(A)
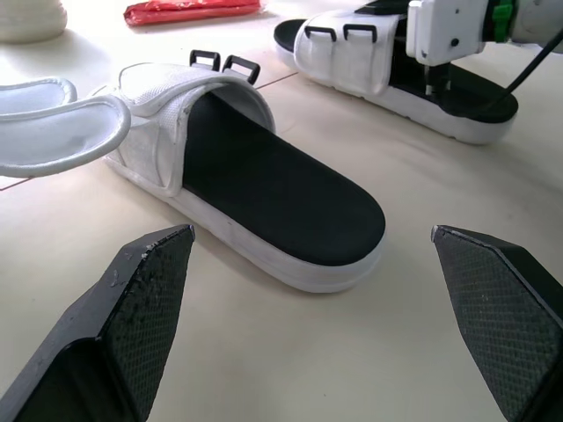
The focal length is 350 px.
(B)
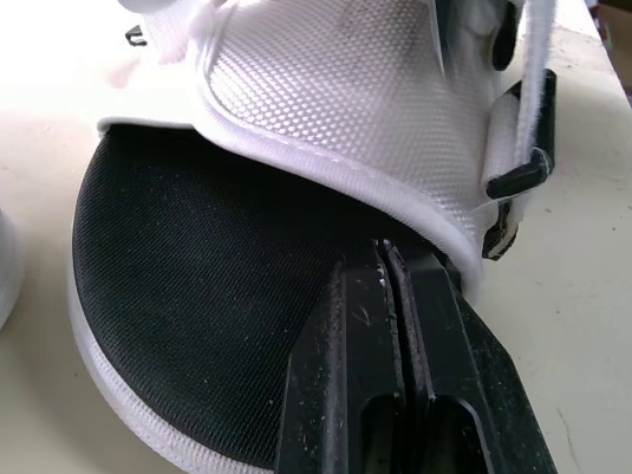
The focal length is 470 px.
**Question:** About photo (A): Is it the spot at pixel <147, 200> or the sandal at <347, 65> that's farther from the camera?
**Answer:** The sandal at <347, 65>

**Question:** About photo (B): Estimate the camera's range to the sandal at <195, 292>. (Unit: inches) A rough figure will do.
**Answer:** 4 inches

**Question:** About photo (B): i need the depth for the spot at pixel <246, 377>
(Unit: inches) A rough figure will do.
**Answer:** 4 inches

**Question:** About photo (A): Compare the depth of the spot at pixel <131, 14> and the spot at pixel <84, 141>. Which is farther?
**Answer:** The spot at pixel <131, 14>

